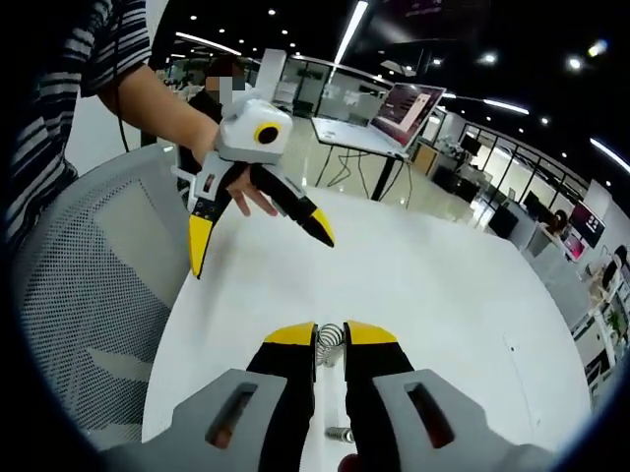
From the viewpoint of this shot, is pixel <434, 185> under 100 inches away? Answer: No.
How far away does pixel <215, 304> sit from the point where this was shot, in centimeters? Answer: 22.4 centimeters.
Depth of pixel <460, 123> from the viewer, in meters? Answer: 4.666 meters.
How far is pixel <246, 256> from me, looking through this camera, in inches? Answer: 12.0 inches.
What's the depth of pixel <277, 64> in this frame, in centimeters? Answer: 441.8 centimeters.
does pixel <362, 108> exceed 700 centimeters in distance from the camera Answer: No.
